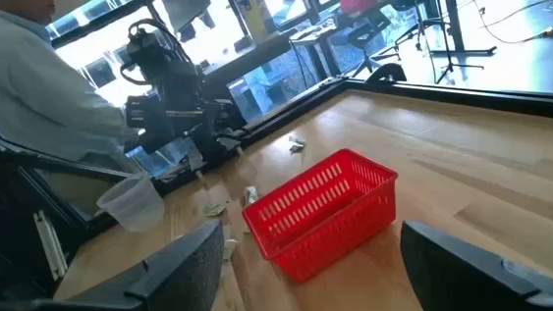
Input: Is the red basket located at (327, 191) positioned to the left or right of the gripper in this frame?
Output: Right, no doubt.
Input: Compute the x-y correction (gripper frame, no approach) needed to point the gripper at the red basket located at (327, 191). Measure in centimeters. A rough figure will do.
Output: Move 4 cm right and 10 cm down.
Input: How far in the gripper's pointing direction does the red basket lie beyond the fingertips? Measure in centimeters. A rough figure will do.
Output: 28 cm more.
